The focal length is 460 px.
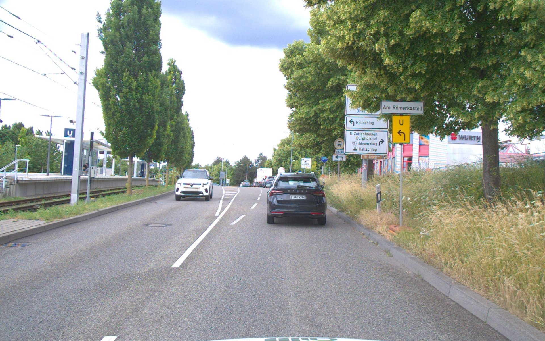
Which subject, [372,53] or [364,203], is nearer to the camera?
[372,53]

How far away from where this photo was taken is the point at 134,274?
22.0ft

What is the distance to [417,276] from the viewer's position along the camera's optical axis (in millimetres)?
6950

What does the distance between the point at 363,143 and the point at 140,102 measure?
44.3ft

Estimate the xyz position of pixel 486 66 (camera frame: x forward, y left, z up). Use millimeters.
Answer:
(9713, -4448, 2054)

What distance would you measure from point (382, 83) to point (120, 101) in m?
19.1

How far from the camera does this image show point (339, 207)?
1670 cm

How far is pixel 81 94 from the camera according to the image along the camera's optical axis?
838 inches

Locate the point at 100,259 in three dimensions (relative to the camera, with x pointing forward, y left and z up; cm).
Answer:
(788, 304, -150)

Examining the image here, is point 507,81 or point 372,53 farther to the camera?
point 372,53

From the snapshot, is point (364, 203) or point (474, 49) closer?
point (474, 49)

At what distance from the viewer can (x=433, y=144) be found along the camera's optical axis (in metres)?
55.5

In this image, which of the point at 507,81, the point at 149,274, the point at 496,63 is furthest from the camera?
the point at 496,63

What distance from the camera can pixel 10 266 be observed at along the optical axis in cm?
717

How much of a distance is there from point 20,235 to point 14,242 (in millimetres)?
346

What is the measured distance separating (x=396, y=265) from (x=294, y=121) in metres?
17.2

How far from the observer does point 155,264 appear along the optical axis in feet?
24.2

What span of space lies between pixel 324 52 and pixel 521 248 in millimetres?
6211

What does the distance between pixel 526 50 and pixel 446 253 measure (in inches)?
155

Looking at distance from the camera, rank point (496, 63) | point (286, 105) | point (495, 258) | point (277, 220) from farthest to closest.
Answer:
1. point (286, 105)
2. point (277, 220)
3. point (496, 63)
4. point (495, 258)

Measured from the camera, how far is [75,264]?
7.34m

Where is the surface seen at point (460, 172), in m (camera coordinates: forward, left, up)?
(16.76, -6.73, -0.17)

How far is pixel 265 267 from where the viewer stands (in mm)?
7372
